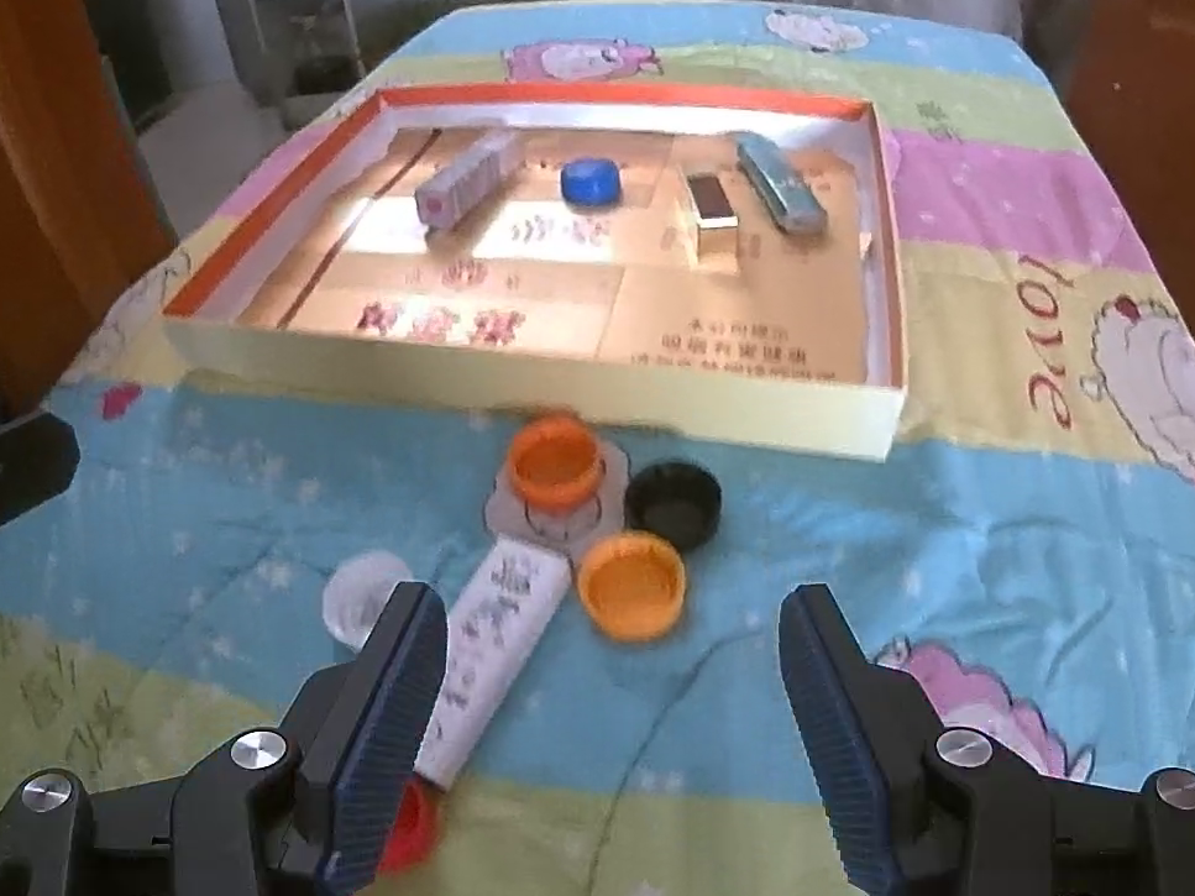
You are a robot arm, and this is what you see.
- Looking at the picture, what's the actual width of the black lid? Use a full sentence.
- The real-world width of the black lid is close to 3.2 cm.
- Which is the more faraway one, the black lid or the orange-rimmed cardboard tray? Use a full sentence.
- Of the two, the black lid and the orange-rimmed cardboard tray, the farther is the orange-rimmed cardboard tray.
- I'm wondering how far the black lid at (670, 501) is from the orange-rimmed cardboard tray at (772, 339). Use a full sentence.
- Going straight from the orange-rimmed cardboard tray at (772, 339) to the black lid at (670, 501) covers 9.2 cm.
